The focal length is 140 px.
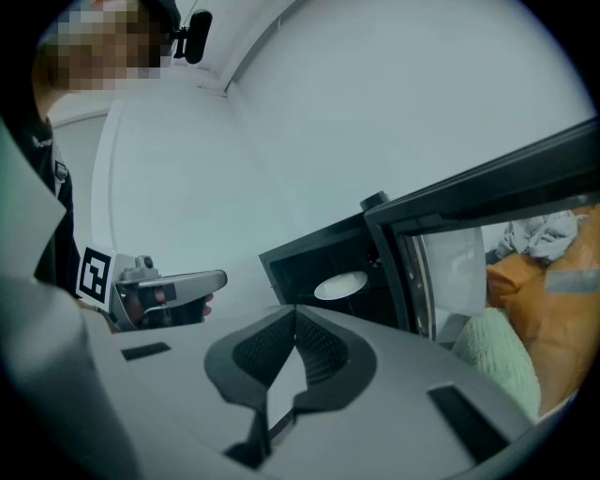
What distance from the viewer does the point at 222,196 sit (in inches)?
29.66

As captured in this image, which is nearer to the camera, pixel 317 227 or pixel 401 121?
pixel 401 121

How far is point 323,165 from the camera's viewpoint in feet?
2.365

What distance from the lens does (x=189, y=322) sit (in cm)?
14.2

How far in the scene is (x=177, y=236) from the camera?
54.1 cm

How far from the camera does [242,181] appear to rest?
874mm

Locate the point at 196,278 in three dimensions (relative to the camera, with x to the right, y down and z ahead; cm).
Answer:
(-12.1, 4.8, 14.1)

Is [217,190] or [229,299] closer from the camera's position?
[229,299]

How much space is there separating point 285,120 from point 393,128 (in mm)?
664

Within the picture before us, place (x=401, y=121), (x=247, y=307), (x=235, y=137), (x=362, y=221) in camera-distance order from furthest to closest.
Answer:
1. (x=235, y=137)
2. (x=247, y=307)
3. (x=401, y=121)
4. (x=362, y=221)

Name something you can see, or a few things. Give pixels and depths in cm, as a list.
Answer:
- plate [339, 284]: 36.3 cm

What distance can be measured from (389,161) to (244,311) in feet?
3.287

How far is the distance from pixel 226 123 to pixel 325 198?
41.61 inches

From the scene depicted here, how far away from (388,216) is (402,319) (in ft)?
0.458

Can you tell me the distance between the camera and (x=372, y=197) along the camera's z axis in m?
0.168

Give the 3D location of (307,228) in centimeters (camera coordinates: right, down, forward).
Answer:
(4.5, -6.5, 90.5)

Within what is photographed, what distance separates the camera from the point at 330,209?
77.1 centimetres

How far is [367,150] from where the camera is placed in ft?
1.858
